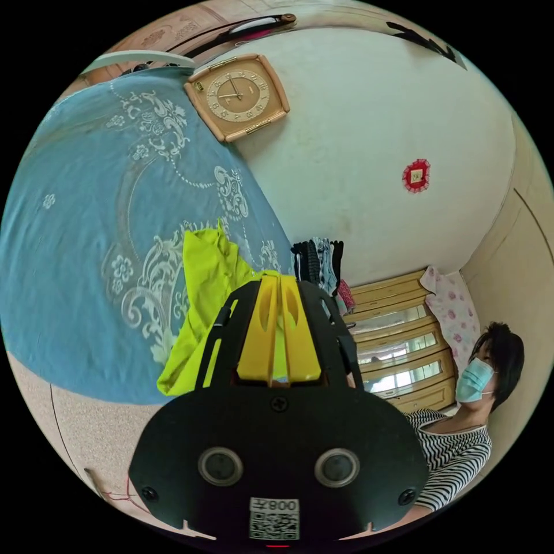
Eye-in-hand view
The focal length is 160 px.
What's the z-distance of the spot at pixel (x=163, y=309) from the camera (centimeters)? 28.0 centimeters.
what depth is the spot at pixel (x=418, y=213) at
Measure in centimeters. 115.6 centimeters.
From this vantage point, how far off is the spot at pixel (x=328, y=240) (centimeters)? 136.2 centimeters.
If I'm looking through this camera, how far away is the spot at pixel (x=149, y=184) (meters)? 0.269 meters.
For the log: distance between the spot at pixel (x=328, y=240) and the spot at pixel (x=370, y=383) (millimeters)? 1965 millimeters.
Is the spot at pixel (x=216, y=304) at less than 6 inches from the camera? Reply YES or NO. NO.
